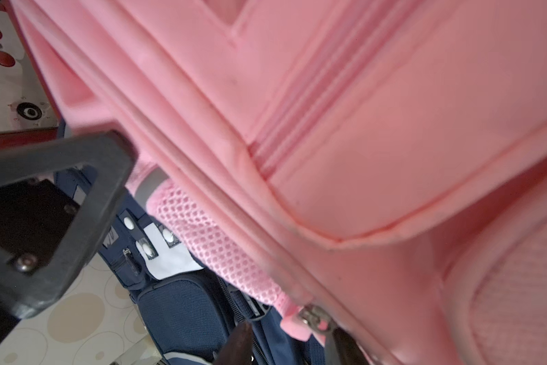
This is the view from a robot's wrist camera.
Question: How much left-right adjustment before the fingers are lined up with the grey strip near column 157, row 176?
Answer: 0.051 metres left.

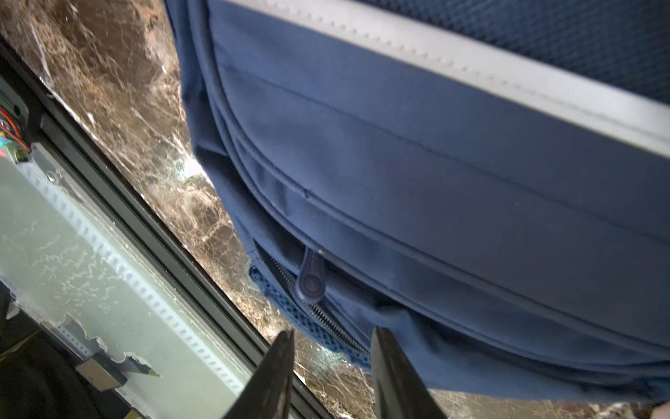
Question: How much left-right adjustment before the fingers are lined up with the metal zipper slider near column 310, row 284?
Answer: 0.011 metres left.

